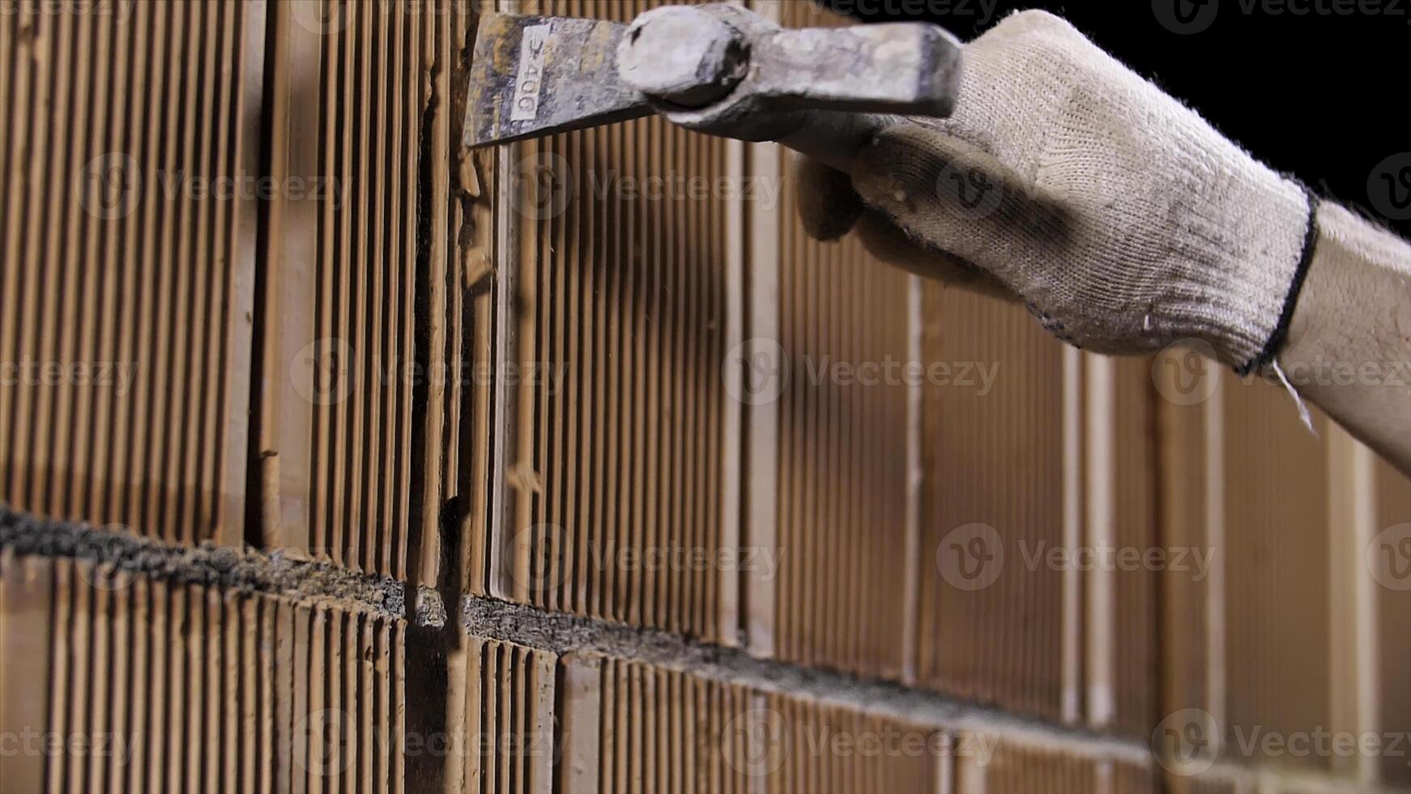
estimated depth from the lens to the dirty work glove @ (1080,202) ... 640 millimeters
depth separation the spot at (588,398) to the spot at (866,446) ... 130 millimeters
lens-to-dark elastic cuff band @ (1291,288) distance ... 703 millimeters
